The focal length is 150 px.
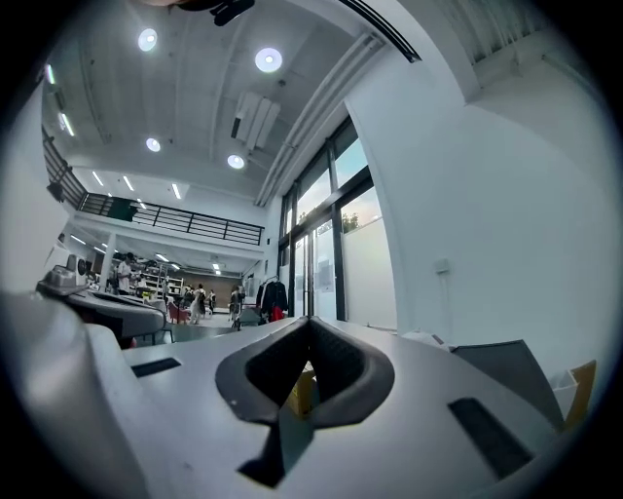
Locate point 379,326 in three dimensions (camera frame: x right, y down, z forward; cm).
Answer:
(74.8, 90.9, 139.8)

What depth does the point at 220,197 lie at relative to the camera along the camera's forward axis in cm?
508.8

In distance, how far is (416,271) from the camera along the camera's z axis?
0.939 meters

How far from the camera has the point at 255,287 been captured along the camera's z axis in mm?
4891

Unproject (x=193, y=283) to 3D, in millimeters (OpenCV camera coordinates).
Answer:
(-5991, 2011, 6218)

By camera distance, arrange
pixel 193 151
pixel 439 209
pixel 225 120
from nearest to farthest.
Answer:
pixel 439 209, pixel 225 120, pixel 193 151

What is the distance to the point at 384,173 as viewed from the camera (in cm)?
130.1

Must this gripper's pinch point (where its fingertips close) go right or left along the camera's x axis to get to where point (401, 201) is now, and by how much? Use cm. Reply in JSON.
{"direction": "right", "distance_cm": 78.4}

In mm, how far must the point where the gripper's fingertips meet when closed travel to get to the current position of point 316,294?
2507

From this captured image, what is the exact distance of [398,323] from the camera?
93.4cm

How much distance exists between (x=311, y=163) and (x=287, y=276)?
10.187 ft

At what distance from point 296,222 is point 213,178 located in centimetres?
407.2

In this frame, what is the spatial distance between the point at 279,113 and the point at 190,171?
4.046 m

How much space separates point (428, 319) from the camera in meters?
0.787

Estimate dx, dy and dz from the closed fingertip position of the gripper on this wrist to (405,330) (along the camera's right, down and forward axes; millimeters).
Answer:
(701, 586, 771)

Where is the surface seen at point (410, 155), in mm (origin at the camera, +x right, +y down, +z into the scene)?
(896, -795, 1058)

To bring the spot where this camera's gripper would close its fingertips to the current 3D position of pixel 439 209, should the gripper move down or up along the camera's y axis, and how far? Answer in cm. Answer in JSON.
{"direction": "up", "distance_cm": 30.1}

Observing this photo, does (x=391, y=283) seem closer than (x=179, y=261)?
Yes

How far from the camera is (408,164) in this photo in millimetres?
1076

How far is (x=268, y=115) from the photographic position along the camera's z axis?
300.3cm

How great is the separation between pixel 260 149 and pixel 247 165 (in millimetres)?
885

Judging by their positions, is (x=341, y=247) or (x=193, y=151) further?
(x=193, y=151)

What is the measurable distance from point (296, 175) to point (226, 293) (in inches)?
257.73

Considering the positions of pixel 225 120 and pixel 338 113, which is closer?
pixel 338 113

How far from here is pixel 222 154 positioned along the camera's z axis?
4.467 metres

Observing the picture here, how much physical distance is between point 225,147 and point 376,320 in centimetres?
630.4

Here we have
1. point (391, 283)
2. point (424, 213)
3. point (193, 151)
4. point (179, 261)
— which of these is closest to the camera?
point (424, 213)
